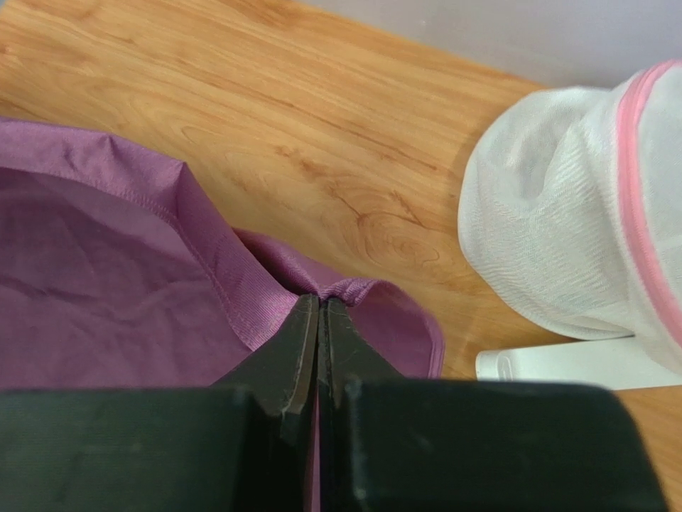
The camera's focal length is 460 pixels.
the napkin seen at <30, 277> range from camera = 334 mm
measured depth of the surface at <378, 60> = 367 mm
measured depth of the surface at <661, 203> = 204 mm
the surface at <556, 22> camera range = 294 mm
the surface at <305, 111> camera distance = 362 mm
